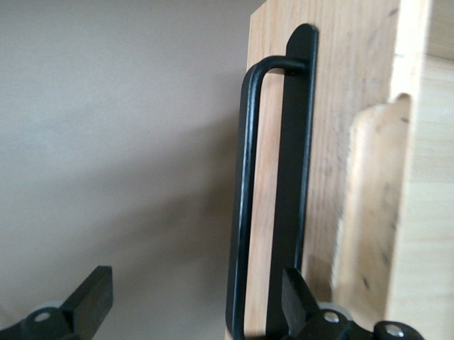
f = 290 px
Operator: What is the distance that the fingertips are from the thin black bar handle?
A: 5.5 centimeters
B: 12.0 centimeters
C: 25.9 centimeters
Robot: B
